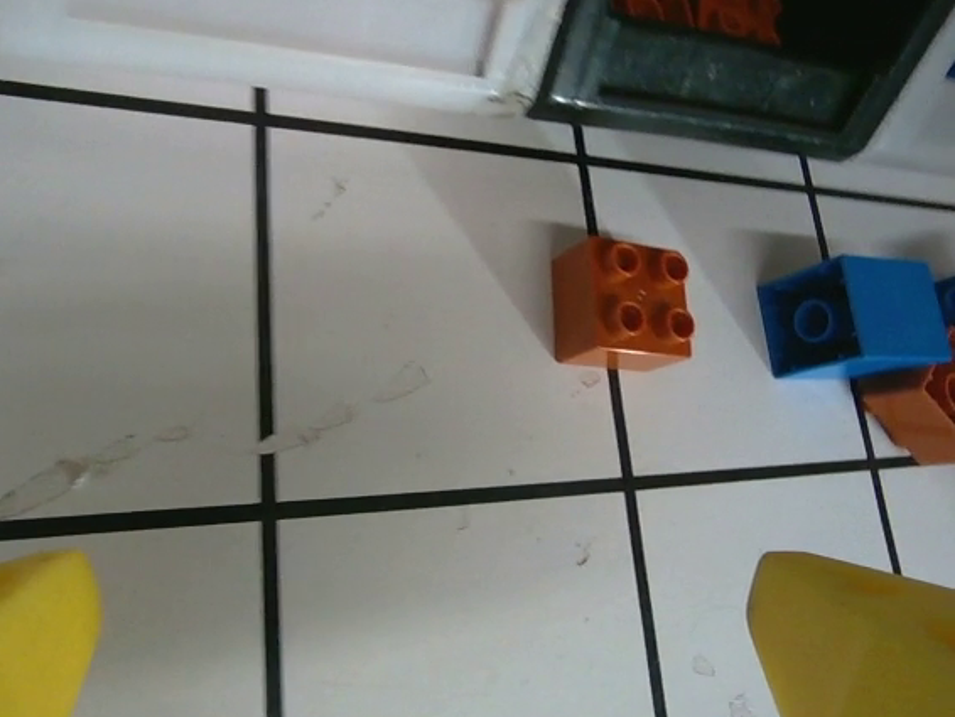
If the blue brick @ column 851, row 318 were in the middle of the frame, which direction, left or right, would the camera turn to put the square orange brick @ column 623, row 302 there instead?
Left.
Suppose a camera move to centre the square orange brick @ column 623, row 302 is too large. Which side of centre will the square orange brick @ column 623, row 302 end up on, left or right?
Left.
Turning the photo 90 degrees so its left edge becomes the bottom, would the blue brick @ column 851, row 318 be above or below the gripper?
Above.
